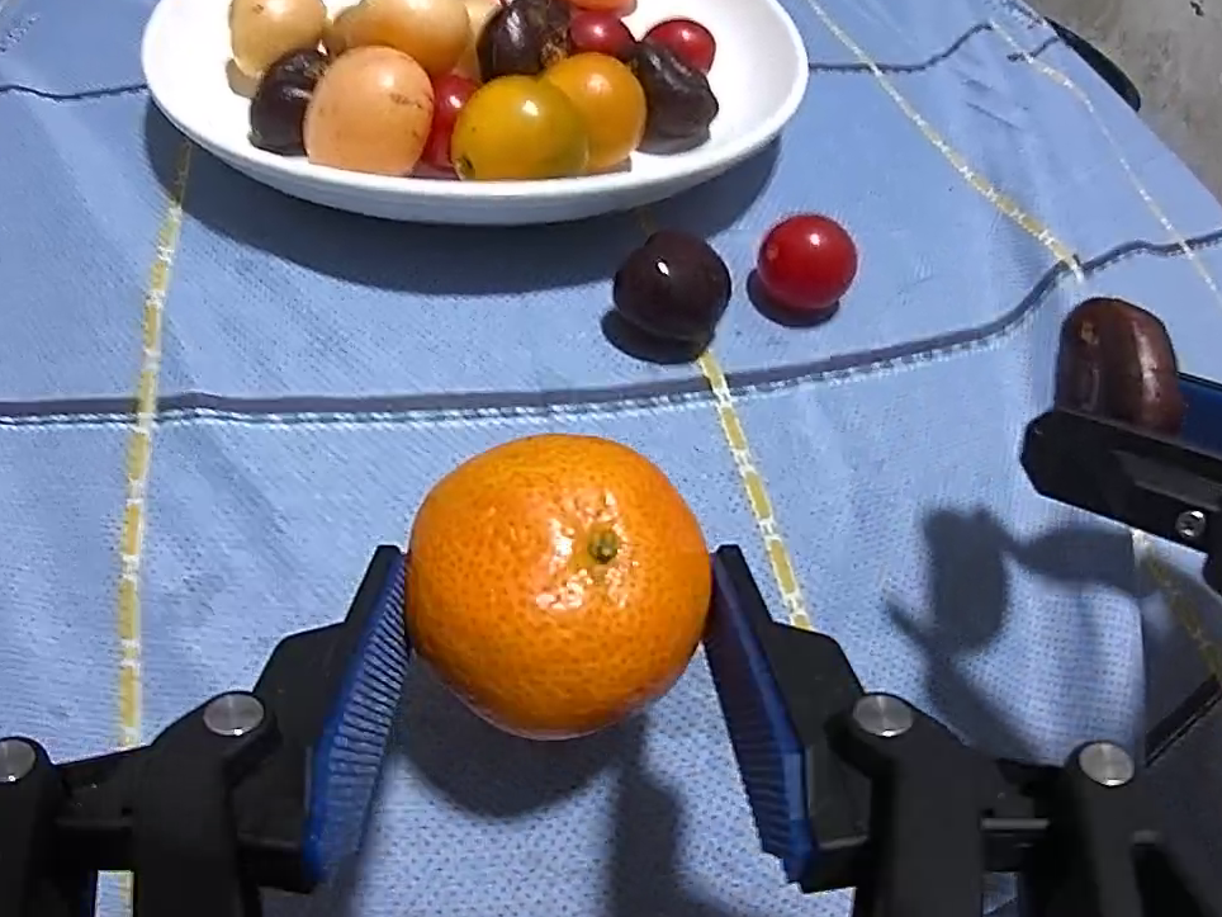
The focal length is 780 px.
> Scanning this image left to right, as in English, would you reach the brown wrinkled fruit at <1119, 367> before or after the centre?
after
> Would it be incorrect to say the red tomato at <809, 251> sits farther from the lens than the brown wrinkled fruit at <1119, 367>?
no
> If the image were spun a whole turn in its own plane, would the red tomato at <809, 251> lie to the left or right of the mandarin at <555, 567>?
right
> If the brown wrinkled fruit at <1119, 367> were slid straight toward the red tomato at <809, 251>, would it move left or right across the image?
left
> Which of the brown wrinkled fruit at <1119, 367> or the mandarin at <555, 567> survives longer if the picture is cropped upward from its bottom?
the brown wrinkled fruit
